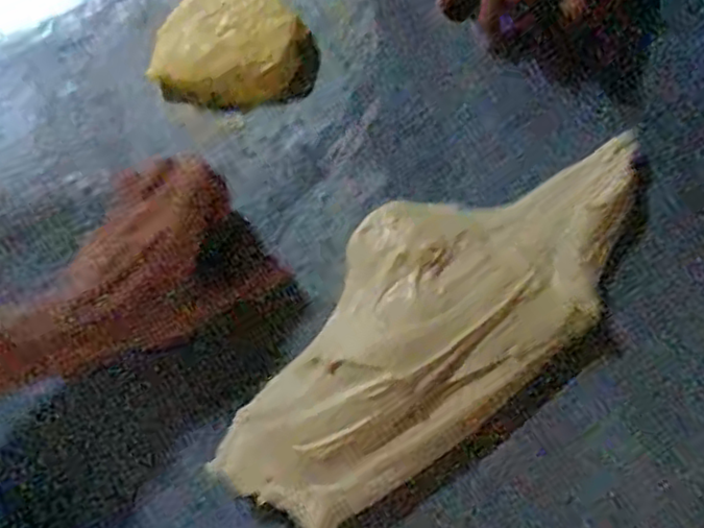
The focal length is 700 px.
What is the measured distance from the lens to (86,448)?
0.441 metres

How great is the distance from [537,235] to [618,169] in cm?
7.8

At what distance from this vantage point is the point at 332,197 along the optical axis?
49.3 cm

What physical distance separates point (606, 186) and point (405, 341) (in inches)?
7.20

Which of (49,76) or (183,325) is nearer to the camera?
(183,325)

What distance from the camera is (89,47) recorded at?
1.686ft

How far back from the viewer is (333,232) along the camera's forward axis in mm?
483

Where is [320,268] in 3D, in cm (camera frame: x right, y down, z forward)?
(-2.1, 0.3, 47.4)

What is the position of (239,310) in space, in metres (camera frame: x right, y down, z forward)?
(-0.073, 0.030, 0.460)

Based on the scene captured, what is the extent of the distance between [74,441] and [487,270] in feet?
0.920

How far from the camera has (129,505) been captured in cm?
44.2

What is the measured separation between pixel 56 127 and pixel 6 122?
0.118 feet

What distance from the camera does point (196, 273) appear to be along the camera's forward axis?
1.464 feet

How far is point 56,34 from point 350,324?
303 millimetres

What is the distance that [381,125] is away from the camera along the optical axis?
50.7cm

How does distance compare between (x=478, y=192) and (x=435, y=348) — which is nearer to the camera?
(x=435, y=348)

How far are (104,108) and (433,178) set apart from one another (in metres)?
0.238

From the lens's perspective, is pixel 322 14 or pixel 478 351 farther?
pixel 322 14

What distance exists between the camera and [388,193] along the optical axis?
49.3 centimetres

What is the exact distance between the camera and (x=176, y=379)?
45.7cm

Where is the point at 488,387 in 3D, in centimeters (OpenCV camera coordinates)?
(8.7, 7.8, 44.2)
